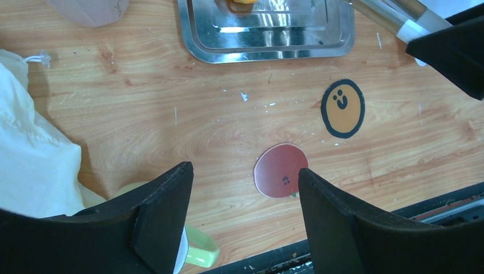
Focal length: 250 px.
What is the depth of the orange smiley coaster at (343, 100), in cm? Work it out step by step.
True span ~ 9.1 cm
Edge pixels: (343, 79), (343, 137)
Span in the image = 137 - 79 = 58 px
Depth = focal length * true span / span in the image = 250 * 9.1 / 58 = 39.2 cm
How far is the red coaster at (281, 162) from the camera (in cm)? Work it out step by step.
True span ~ 8.3 cm
Edge pixels: (269, 197), (290, 143)
Span in the image = sqrt((290 - 269)**2 + (197 - 143)**2) = 58 px
Depth = focal length * true span / span in the image = 250 * 8.3 / 58 = 35.8 cm
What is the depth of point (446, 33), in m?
0.202
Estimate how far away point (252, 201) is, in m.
0.346
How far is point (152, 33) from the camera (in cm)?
29.2
